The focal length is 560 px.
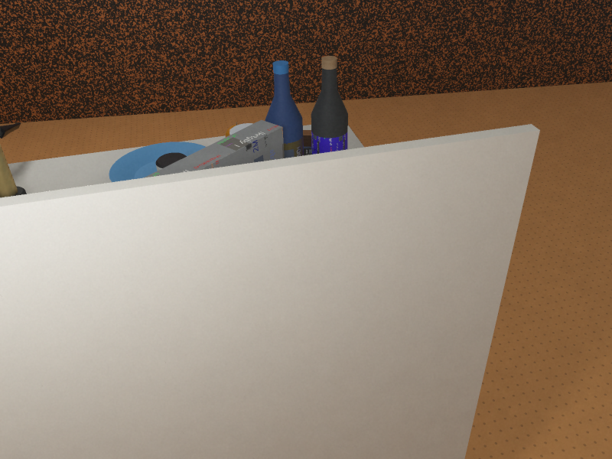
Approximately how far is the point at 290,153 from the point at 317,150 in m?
0.06

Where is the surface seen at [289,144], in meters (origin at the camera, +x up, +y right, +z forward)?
(0.171, -0.033, 1.125)

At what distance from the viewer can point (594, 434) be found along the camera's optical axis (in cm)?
174.7

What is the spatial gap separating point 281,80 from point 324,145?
161 mm

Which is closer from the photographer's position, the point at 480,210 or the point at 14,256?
the point at 14,256

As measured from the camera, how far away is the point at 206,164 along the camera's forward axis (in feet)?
3.18

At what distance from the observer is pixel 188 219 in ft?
2.20

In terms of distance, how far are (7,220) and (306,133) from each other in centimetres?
91.0

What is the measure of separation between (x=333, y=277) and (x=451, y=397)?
399 mm

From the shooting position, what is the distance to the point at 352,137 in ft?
4.85

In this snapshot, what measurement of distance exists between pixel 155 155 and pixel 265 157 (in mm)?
444

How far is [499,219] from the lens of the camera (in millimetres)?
793

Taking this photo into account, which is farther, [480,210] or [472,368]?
[472,368]

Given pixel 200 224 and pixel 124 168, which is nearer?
pixel 200 224

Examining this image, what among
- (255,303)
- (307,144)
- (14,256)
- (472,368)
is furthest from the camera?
(307,144)

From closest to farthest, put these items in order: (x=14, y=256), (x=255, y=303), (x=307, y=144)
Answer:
(x=14, y=256) < (x=255, y=303) < (x=307, y=144)

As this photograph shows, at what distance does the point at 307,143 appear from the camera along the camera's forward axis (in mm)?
1434

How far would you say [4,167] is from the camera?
1.18 m

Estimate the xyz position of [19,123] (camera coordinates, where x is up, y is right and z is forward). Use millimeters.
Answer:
(273, -738, 1436)

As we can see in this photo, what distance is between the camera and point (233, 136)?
3.464 feet

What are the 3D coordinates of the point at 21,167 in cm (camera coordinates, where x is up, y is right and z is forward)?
(15.4, -71.2, 139.2)

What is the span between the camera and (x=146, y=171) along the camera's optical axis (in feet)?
4.42

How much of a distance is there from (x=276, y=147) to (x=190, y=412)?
0.52m
